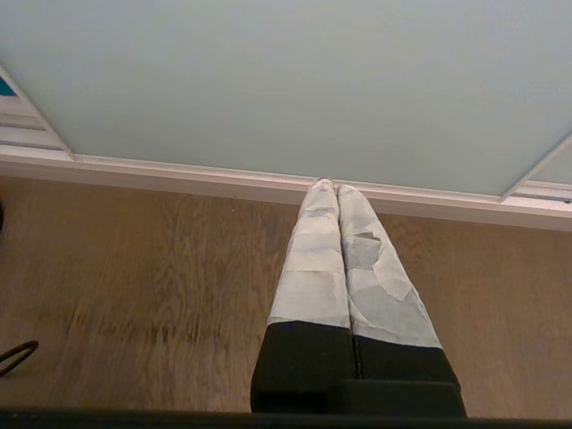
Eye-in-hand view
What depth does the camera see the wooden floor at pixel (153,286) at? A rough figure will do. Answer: 0.72 m.
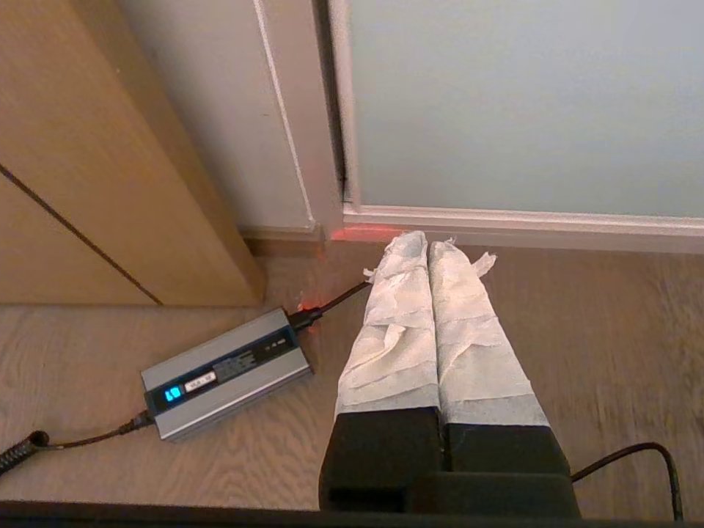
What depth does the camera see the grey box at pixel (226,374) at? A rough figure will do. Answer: 0.68 m.
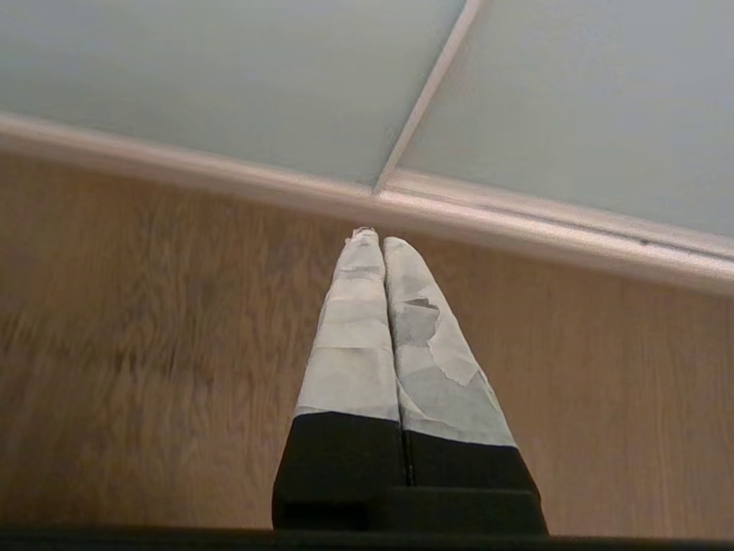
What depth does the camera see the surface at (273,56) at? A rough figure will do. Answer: 0.52 m.
